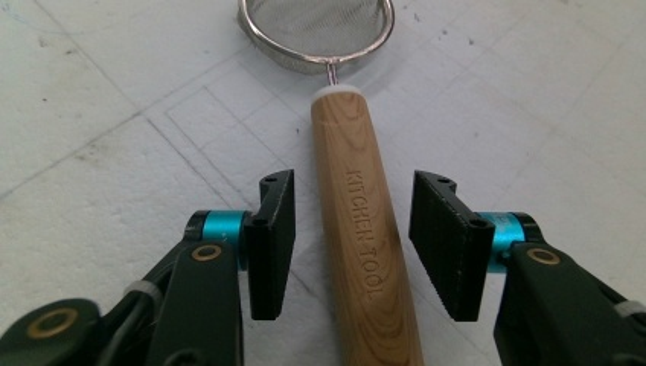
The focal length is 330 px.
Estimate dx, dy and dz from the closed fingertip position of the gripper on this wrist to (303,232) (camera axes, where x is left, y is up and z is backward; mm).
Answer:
(16, -10, -3)

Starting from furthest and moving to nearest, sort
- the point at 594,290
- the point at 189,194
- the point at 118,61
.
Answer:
the point at 118,61 → the point at 189,194 → the point at 594,290

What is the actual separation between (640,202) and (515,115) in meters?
0.060

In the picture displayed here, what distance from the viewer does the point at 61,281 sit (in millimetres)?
102

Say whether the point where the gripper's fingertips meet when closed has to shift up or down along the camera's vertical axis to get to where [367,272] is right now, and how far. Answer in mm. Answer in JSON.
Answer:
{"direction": "down", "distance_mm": 19}

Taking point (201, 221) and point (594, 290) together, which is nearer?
point (594, 290)

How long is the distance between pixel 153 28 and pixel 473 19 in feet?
0.536

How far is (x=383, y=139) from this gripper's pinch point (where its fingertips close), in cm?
3.8

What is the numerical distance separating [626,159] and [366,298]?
0.455ft

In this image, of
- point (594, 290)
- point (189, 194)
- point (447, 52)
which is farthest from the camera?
point (447, 52)

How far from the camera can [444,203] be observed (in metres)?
0.079

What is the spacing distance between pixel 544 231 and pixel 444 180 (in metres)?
0.063

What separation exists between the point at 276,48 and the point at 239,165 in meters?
0.054

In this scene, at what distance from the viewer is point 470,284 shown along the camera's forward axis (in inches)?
2.84

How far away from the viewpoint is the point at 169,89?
0.138 m

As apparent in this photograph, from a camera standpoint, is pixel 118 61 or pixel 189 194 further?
pixel 118 61

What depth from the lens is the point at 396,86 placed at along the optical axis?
151 millimetres

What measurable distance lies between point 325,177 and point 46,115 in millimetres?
112

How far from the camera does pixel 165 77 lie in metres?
0.141

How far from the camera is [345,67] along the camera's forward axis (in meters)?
0.153

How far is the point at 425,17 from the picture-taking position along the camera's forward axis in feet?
0.573

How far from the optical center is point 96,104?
0.131m

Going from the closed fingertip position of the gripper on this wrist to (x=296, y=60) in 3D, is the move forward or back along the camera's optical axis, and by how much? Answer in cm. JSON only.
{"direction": "forward", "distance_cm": 2.8}

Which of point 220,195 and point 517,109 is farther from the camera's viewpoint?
point 517,109

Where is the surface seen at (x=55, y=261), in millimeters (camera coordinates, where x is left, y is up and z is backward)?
(85, -25, -104)

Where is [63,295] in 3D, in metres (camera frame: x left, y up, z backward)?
(0.079, -0.034, -0.100)

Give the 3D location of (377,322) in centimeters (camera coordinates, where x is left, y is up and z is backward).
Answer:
(-1.5, -3.9, -9.2)
